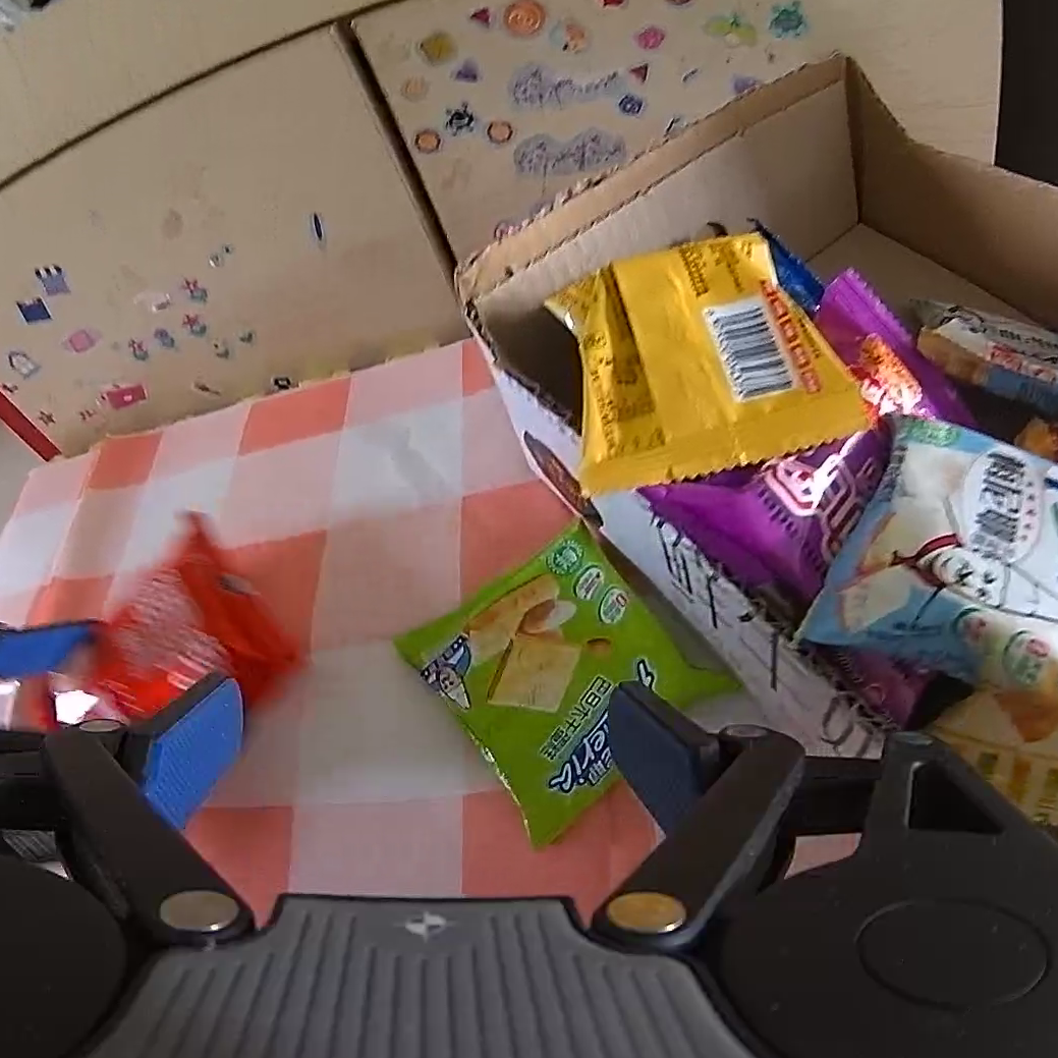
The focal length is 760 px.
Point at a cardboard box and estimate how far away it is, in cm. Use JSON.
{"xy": [811, 156], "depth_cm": 23.8}
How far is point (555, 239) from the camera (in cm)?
21.4
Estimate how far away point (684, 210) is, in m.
0.227
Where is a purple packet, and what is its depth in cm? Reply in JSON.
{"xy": [771, 523], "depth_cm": 14.4}
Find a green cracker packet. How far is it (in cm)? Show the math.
Pixel: (527, 662)
Edges: (473, 740), (652, 615)
Size in the image = sqrt((652 - 473)^2 + (740 - 615)^2) = 218 px
Physical size: about 6.0 cm
Depth = focal length * physical size / size in the image = 760 * 6.0 / 218 = 20.9 cm
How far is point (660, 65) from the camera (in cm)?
23.5
